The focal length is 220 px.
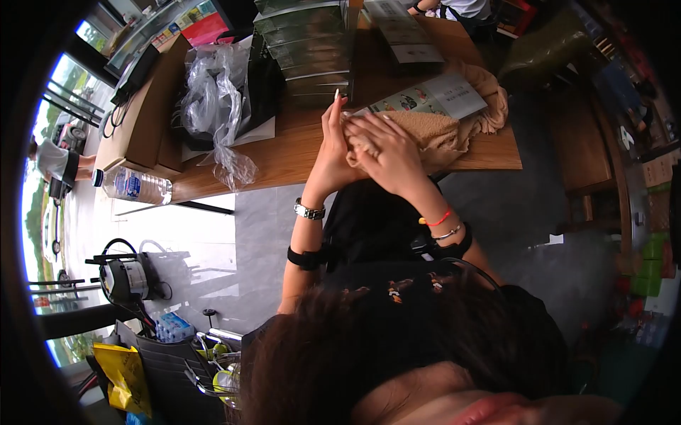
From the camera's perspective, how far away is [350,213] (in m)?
0.598

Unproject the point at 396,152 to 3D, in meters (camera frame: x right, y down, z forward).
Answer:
(0.060, -0.091, 0.303)

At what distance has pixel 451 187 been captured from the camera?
3.435ft

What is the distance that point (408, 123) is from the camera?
34.0cm

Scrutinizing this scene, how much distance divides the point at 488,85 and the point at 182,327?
6.339 feet

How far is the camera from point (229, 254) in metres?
1.139

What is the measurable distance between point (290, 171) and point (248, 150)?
0.116 m

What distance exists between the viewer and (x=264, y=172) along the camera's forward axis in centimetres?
38.1

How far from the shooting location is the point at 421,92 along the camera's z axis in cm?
35.0

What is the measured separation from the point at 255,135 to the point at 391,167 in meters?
0.261

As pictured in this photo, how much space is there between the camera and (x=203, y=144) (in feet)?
1.261

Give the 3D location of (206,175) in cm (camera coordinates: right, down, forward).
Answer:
(-31.0, -8.3, 37.4)

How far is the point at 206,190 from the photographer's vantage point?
1.261ft

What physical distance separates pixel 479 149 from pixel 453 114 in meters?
0.092

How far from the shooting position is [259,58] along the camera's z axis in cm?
29.6

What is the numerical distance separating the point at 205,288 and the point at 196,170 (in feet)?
3.732

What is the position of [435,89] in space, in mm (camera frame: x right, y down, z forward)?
(154, -242, 349)

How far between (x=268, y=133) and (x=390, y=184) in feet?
0.826
